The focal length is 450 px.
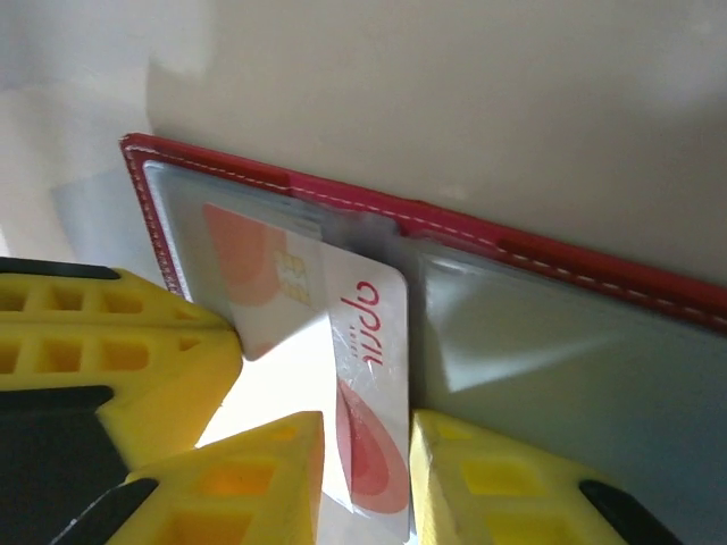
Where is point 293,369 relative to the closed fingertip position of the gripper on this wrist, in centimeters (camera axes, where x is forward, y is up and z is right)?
(1.5, 1.0, -1.8)

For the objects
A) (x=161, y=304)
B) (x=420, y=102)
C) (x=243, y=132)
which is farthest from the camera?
(x=161, y=304)

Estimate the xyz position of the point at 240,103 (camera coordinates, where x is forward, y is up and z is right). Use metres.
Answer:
(0.089, 0.034, -0.024)

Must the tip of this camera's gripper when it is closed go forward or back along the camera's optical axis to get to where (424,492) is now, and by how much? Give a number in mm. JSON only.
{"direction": "back", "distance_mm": 20}

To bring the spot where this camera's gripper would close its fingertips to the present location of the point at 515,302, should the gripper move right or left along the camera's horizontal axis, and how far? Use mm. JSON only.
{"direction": "right", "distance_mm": 23}

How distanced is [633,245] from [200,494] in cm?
6.7

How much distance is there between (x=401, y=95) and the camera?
66mm

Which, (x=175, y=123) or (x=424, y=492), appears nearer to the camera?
(x=424, y=492)

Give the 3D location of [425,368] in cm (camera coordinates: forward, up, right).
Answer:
(8.5, -1.8, 1.2)

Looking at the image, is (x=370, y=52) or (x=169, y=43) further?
(x=169, y=43)

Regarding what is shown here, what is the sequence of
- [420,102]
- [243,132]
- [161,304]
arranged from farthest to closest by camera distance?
1. [161,304]
2. [243,132]
3. [420,102]

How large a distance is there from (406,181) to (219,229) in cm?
5.0

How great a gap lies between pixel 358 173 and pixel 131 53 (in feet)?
0.22

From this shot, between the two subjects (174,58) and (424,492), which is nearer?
(424,492)

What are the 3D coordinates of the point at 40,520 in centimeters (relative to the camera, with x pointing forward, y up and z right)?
(9.2, -5.2, -6.7)

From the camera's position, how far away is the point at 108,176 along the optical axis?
0.14m

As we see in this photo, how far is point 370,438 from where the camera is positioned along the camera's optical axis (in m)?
0.10

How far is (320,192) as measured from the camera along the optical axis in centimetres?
8.4

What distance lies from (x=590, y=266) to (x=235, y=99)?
0.07m

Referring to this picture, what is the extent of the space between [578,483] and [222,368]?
8.5cm

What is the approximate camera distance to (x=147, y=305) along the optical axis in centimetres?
11.4

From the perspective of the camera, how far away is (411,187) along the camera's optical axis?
0.240ft

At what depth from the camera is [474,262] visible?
2.78 inches

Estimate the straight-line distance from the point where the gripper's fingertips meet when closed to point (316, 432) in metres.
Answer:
0.02

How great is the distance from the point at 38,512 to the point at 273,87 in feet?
0.32

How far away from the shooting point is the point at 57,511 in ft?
0.30

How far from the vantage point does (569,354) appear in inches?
2.67
